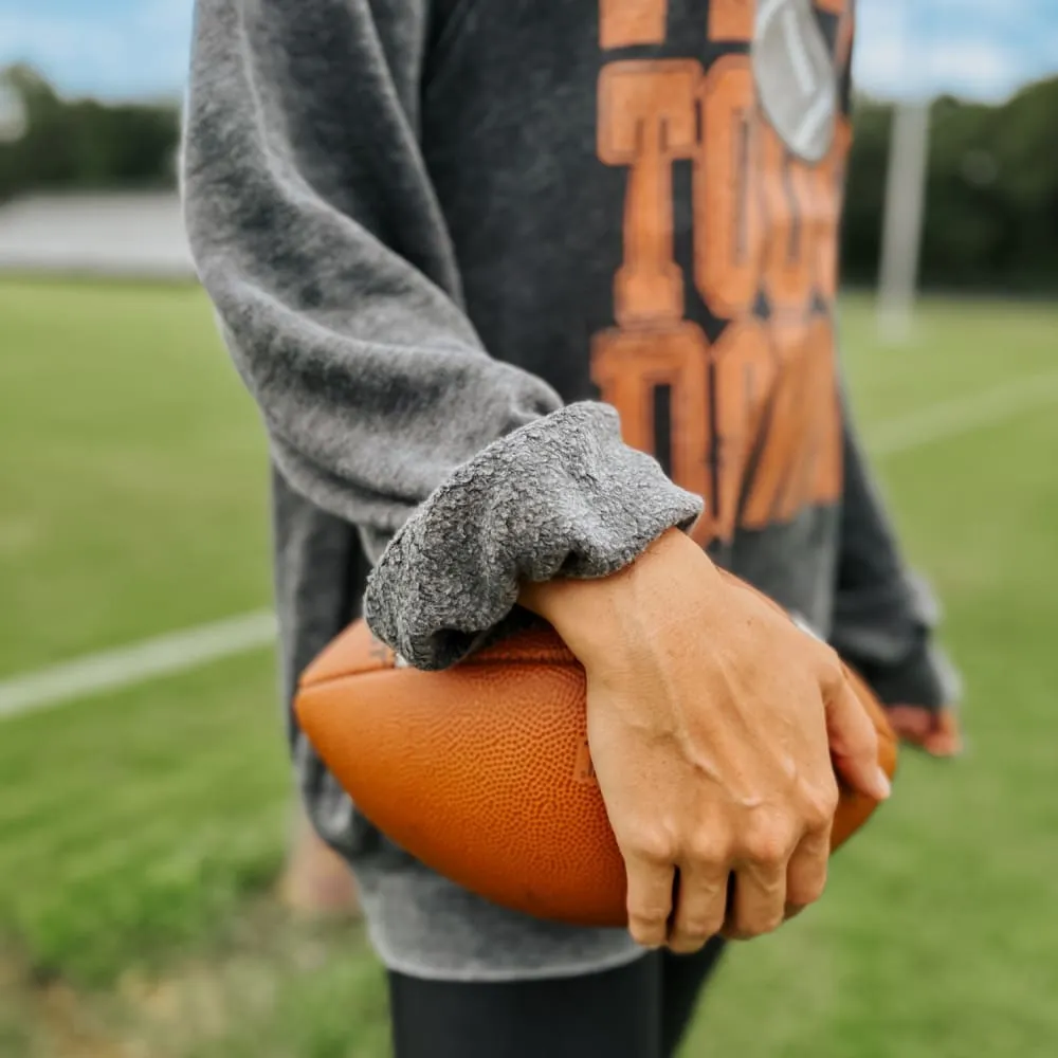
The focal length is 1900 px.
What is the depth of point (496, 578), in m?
0.733
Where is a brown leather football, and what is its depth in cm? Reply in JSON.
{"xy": [490, 769], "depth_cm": 80.6}
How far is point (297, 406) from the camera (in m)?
0.816
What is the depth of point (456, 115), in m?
0.887
